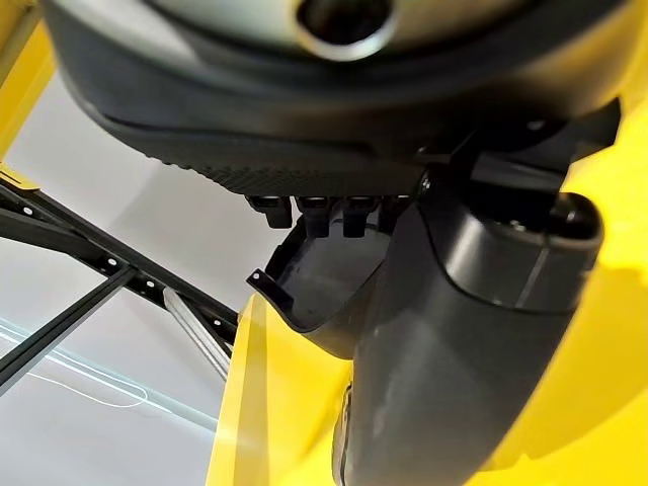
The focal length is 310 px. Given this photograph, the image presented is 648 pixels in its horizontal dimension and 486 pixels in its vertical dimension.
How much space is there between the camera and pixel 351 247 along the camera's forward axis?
0.601ft

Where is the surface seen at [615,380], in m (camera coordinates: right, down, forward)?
(0.078, 0.035, 0.086)

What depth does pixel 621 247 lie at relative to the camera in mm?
102

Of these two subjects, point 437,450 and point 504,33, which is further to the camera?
point 437,450

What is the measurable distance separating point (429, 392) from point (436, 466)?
0.96 inches

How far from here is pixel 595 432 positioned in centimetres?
8.2

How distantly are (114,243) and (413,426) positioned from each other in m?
0.702

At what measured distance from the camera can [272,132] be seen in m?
0.057

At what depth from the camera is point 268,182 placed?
3.26 inches

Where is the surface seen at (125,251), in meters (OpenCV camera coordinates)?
(-0.423, -0.007, 0.608)

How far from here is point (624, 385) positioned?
0.277 feet

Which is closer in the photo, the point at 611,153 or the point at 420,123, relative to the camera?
the point at 420,123

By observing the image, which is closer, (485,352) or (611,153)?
(485,352)

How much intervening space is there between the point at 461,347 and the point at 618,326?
0.068 m

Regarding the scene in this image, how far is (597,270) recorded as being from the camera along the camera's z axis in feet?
0.338

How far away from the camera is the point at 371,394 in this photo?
0.077m

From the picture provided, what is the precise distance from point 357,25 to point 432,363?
0.204ft
